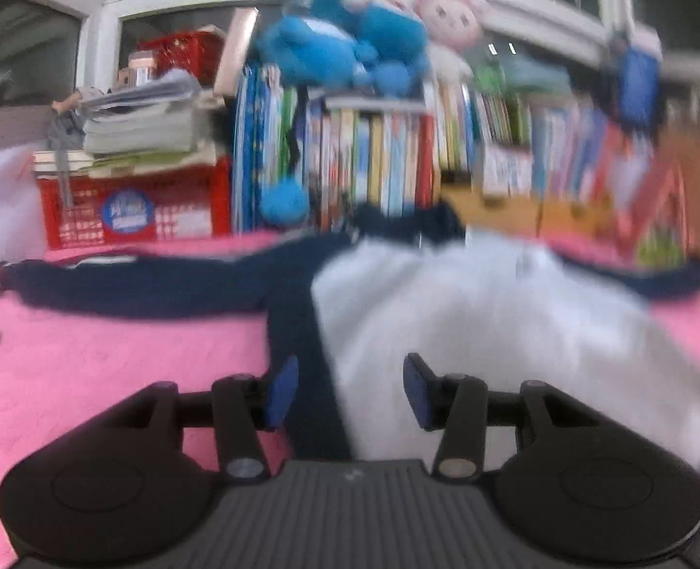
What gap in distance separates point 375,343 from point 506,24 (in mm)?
864

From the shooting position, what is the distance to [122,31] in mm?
556

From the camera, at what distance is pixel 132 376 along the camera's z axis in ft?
0.797

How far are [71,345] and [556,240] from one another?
0.812 meters

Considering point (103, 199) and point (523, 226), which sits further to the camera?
point (523, 226)

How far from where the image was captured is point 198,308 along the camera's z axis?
1.136 feet

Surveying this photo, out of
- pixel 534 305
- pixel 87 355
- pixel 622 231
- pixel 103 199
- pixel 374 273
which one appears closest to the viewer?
pixel 87 355

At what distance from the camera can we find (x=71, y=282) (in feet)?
1.179

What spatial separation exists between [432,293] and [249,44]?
46.9cm

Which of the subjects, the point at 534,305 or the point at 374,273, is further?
the point at 374,273

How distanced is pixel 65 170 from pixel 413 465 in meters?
0.647

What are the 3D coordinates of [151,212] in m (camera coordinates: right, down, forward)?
(-0.330, -0.118, 0.526)

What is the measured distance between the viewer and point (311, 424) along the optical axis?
0.197m

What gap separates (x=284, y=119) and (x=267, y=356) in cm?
42.0

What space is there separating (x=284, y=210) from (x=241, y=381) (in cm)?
47.2

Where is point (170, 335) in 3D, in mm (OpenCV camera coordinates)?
(-166, 48, 303)

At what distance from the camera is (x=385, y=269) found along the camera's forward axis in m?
0.436

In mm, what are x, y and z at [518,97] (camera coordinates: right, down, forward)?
(368, -404, 648)

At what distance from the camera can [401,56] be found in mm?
559

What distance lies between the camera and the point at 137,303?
34.2 centimetres

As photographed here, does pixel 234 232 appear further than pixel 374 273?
Yes

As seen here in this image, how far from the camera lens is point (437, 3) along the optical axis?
1.854 feet

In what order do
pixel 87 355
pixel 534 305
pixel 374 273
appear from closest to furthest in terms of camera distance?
pixel 87 355, pixel 534 305, pixel 374 273
